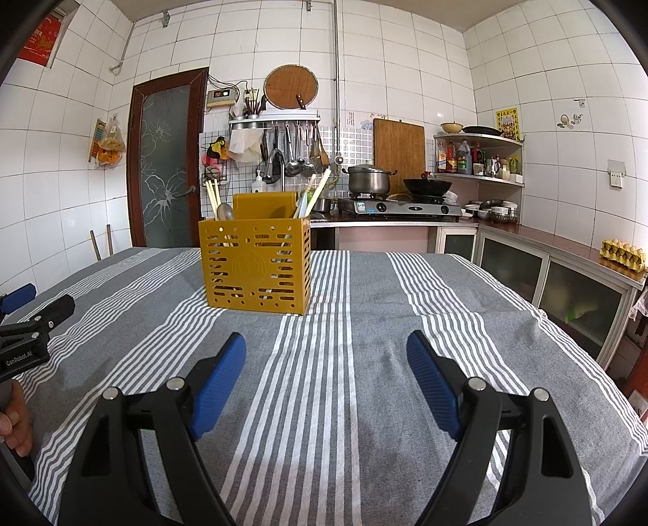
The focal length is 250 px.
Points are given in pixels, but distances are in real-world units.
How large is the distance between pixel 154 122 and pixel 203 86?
1.463ft

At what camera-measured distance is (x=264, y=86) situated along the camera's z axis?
1340mm

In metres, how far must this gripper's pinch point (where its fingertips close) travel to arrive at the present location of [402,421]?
0.109

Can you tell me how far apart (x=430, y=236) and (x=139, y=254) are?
137.5cm

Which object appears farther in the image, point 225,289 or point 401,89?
point 401,89

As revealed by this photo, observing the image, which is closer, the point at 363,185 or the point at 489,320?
the point at 489,320

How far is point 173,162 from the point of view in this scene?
1.407 metres

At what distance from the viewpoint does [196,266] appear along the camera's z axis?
509mm

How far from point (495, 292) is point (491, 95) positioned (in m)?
2.210

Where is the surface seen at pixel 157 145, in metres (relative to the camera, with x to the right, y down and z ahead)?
(-1.200, -0.867, 1.337)

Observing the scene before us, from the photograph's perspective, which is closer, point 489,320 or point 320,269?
point 489,320

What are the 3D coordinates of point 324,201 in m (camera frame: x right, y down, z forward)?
(0.001, -0.414, 1.554)

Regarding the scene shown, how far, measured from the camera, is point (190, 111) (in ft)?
4.274

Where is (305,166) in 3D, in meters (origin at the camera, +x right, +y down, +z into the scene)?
(-0.120, -0.636, 1.493)

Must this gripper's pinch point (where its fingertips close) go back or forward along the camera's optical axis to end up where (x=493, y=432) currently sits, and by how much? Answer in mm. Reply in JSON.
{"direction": "back", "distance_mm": 84}

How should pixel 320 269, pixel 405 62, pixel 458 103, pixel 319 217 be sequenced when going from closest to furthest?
pixel 320 269 → pixel 319 217 → pixel 405 62 → pixel 458 103

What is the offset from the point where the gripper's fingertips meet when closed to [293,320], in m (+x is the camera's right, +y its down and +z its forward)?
(-0.041, 0.033, 0.186)

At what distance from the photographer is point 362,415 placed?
172mm

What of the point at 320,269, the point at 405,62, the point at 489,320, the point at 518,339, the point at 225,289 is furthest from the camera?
the point at 405,62

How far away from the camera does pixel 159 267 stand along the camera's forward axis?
0.497 metres

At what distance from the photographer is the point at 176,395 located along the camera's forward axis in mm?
64

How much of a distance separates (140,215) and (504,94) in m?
3.060

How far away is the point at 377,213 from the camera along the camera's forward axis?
1242 millimetres

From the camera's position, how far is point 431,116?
5.332 ft

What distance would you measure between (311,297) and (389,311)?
0.122m

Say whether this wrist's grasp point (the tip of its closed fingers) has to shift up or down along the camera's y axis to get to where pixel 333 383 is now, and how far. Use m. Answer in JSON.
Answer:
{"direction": "down", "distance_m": 0.071}

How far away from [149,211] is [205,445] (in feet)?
6.149
